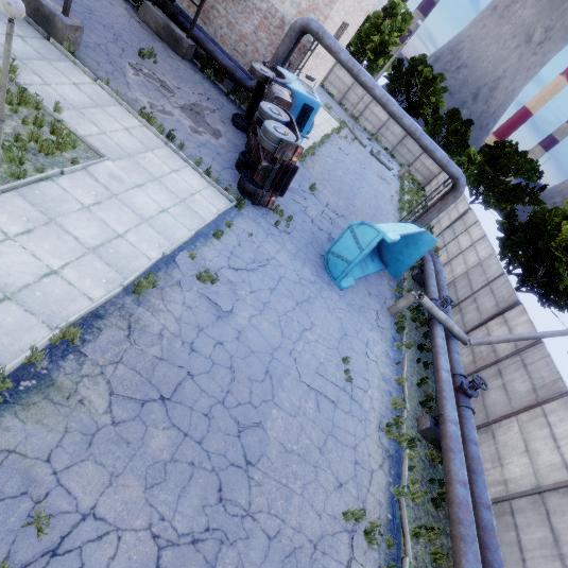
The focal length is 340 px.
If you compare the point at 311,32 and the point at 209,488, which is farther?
the point at 311,32

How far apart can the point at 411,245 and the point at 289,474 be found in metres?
13.5

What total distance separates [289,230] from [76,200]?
7813mm

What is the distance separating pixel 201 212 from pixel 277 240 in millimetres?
3224

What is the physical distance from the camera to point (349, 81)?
41.5 meters

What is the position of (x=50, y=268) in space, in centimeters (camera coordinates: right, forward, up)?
(-470, 682, 30)

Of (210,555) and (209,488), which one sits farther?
(209,488)

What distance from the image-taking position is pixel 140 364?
21.9 ft

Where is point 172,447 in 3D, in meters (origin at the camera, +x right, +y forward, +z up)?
(-2.06, 6.07, -3.03)

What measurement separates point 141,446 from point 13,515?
1864mm

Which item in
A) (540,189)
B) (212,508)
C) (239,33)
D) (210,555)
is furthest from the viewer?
(540,189)

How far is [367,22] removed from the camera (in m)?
40.8

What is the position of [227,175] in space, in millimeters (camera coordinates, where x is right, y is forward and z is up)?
(-2254, 13888, 4283)

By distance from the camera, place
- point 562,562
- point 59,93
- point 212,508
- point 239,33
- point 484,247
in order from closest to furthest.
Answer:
point 212,508
point 562,562
point 59,93
point 239,33
point 484,247

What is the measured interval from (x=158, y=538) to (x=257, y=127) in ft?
48.0

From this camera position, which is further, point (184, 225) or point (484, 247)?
point (484, 247)

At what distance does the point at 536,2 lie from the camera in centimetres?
8326

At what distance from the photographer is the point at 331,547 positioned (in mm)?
6741

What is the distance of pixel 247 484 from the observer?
649 cm

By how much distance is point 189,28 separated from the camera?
18.2m

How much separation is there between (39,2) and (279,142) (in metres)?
8.78

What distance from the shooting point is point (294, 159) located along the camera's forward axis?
12564 mm

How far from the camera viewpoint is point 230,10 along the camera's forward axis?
19.9m
